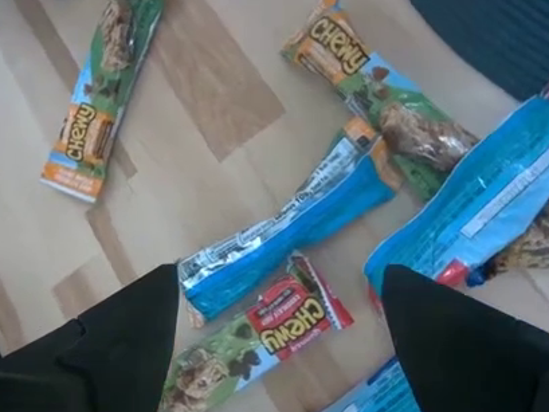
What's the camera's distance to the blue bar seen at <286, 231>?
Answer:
Somewhere near 20.4 cm.
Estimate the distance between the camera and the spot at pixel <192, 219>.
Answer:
About 24.3 cm.
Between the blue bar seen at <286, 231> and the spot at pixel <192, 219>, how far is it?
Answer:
I get 6.5 cm.
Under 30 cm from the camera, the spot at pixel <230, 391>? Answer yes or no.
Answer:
Yes
